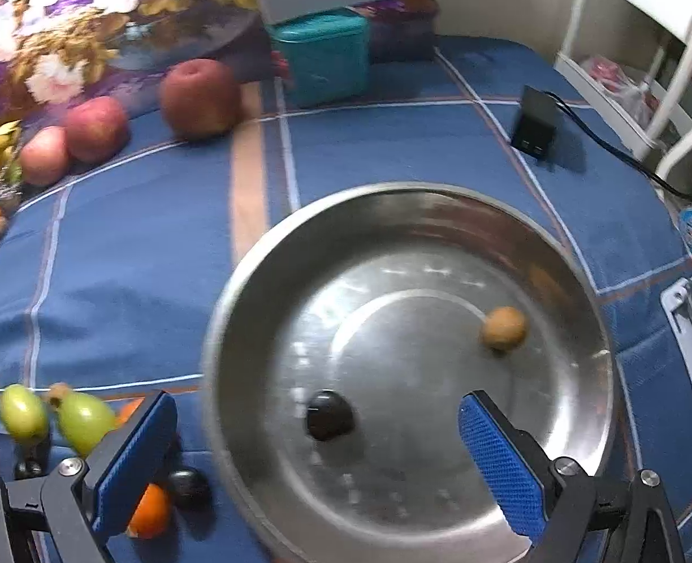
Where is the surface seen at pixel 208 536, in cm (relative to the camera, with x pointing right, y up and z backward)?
(-7.3, -14.2, -14.3)

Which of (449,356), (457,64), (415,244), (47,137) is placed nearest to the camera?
(449,356)

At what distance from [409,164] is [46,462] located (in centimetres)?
35.7

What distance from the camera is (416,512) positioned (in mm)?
152

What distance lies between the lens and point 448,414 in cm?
17.7

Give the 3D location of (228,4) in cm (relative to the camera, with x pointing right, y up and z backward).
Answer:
(-10.8, 27.7, -24.7)

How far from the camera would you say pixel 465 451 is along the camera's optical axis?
6.57 inches

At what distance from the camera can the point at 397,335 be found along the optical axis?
0.198 m

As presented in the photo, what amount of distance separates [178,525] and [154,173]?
273 mm

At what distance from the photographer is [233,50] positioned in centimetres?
29.0

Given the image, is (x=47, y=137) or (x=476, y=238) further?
(x=47, y=137)

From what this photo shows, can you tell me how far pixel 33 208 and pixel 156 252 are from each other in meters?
0.219

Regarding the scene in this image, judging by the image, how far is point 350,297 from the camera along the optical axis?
20.8cm

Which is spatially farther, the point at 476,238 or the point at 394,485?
the point at 476,238

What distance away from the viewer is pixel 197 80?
0.234 metres

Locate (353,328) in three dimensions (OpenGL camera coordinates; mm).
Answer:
(5, -27, -200)

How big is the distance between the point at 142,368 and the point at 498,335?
214 mm

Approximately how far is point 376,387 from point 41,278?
0.969ft

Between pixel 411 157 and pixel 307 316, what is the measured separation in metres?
0.151

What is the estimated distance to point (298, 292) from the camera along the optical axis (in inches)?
8.01

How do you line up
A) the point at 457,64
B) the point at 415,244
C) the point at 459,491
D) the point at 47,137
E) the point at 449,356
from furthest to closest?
the point at 457,64 → the point at 47,137 → the point at 415,244 → the point at 449,356 → the point at 459,491

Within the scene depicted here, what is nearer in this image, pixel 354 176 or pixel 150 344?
pixel 150 344

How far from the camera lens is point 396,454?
0.168 meters
